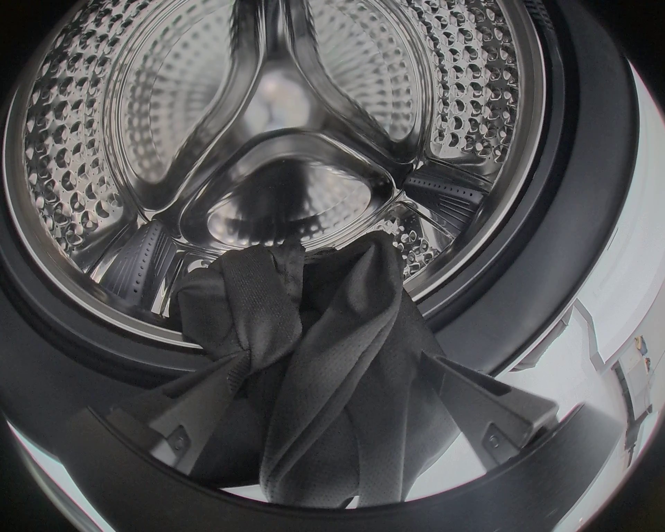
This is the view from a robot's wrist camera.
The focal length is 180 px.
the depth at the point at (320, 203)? 29.7 cm.
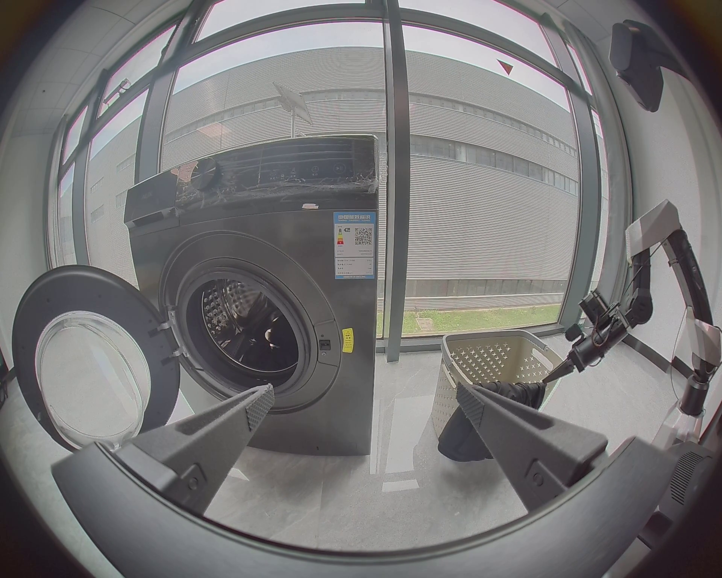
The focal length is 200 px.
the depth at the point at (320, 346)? 37.9 cm.
